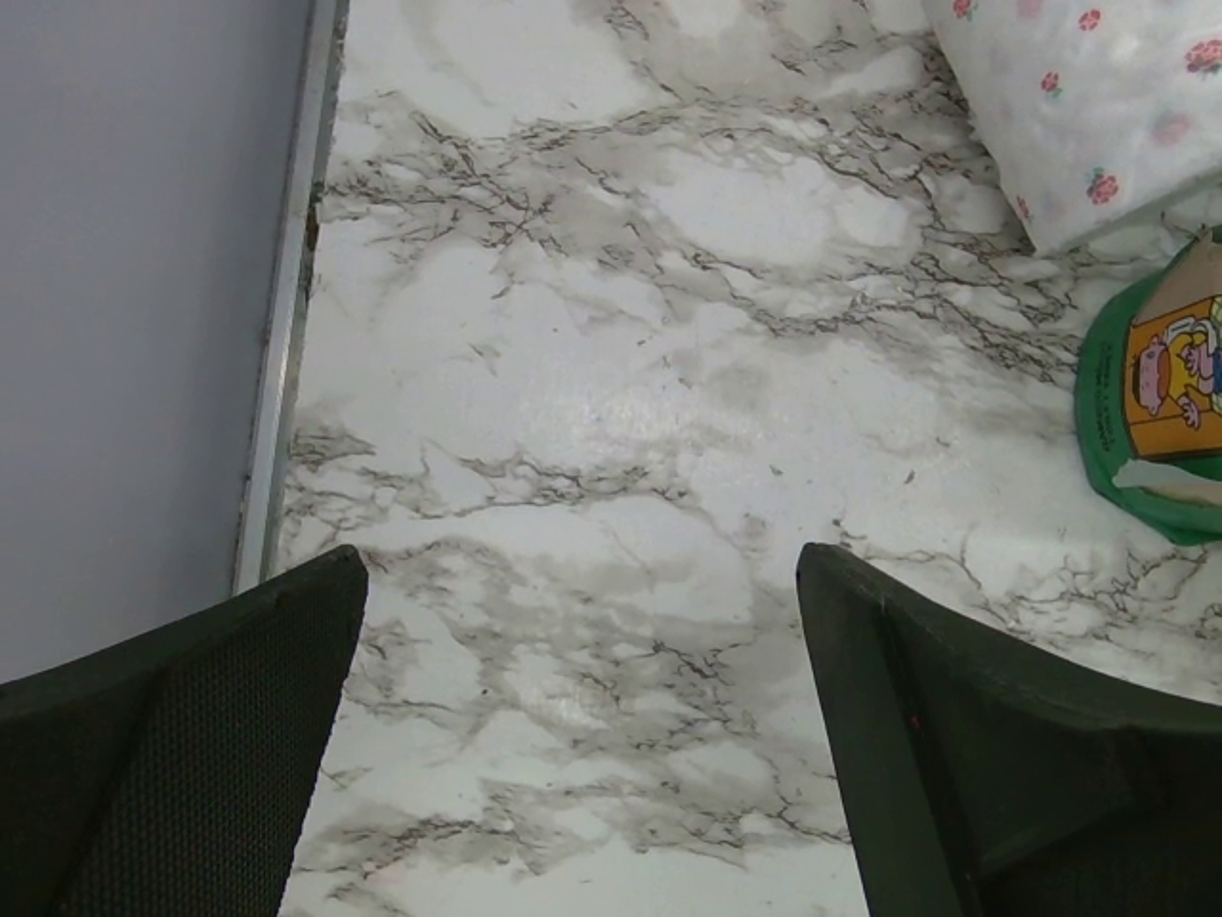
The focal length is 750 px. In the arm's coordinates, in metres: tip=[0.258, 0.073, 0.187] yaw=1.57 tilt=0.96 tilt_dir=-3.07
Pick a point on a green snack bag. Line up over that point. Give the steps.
Green snack bag: pixel (1148, 396)
Going straight down, the gripper lands at: (639, 545)
Gap right in the picture ~ 0.178 m
Gap up in the picture ~ 0.050 m
Picture right, in the arm's axes = (cos(yaw), sin(yaw)) = (cos(1.57), sin(1.57)) = (0.001, 1.000)
Picture up, in the arm's axes = (-sin(yaw), cos(yaw)) = (-1.000, 0.001)
Move = gap right * picture right + gap up * picture up = 0.178 * (0.001, 1.000) + 0.050 * (-1.000, 0.001) = (-0.050, 0.178) m
Target = tip + move = (0.258, 0.073) + (-0.050, 0.178) = (0.208, 0.251) m
Length of the move = sqrt((-0.050)**2 + 0.178**2) = 0.185 m
Lined up before the move (within 0.02 m)? 0.185 >= 0.02, so no
